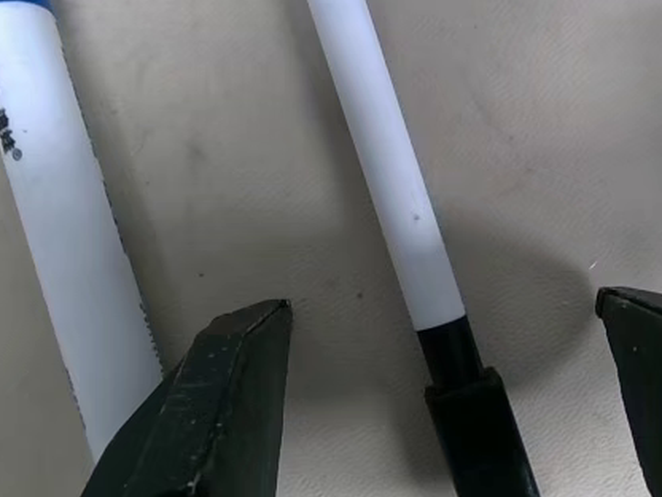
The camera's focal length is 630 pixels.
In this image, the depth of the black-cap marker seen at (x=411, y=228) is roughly 4 inches.
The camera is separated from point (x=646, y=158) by 4 inches.
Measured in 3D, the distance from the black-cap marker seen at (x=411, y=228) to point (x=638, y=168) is 2 inches.
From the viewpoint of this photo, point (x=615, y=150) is 4 inches away.
